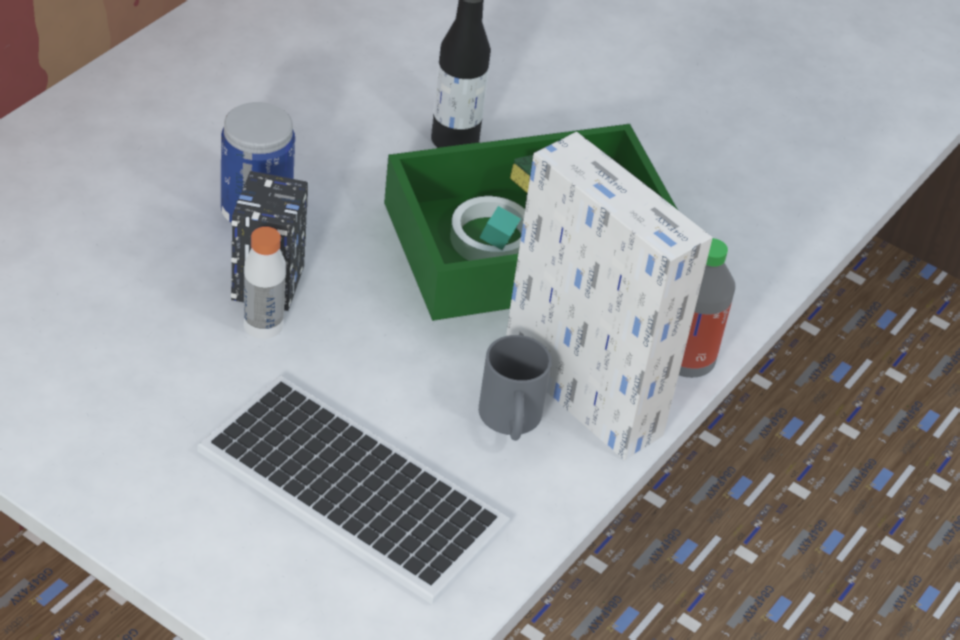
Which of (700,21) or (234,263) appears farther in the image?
(700,21)

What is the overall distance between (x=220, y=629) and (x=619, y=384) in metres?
0.47

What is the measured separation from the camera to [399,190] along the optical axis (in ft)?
7.30

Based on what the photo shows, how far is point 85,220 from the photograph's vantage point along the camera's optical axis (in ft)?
7.33

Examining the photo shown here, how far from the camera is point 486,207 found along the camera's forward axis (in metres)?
2.29

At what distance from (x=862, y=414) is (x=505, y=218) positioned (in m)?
1.17

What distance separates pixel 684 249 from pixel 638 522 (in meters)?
1.17

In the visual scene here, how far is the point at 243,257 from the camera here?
83.28 inches

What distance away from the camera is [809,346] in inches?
129.12

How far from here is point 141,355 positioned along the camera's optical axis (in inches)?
82.41

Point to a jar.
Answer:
(254, 148)

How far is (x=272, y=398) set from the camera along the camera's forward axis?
2.04m

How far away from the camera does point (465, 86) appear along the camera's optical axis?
2.31 meters

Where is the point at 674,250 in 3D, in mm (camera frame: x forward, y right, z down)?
(1861, 185, -66)

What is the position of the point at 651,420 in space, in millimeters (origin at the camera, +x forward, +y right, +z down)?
(2039, 179, 105)

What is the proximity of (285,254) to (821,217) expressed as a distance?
67.6cm

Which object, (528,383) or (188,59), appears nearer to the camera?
(528,383)
